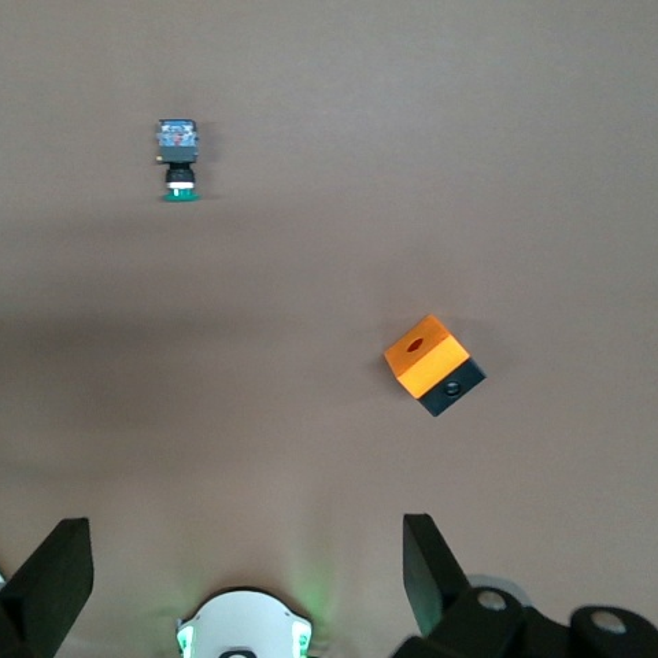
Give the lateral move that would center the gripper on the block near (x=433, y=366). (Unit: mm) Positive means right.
170

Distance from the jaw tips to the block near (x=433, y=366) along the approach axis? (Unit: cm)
38.3

